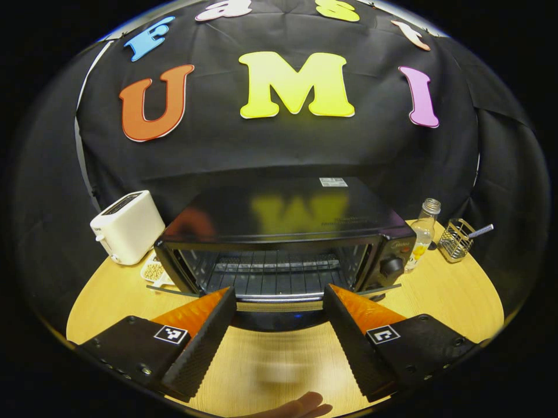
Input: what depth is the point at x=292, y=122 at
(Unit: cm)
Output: It's 47.3cm away.
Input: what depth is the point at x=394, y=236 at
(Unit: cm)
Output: It's 17.5cm away.
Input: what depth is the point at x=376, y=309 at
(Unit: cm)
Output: It's 9.3cm away.
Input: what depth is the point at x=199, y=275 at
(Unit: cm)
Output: It's 25.7cm away.
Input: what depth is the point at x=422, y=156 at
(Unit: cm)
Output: It's 48.8cm away.
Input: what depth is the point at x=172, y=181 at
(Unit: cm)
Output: It's 53.1cm away.
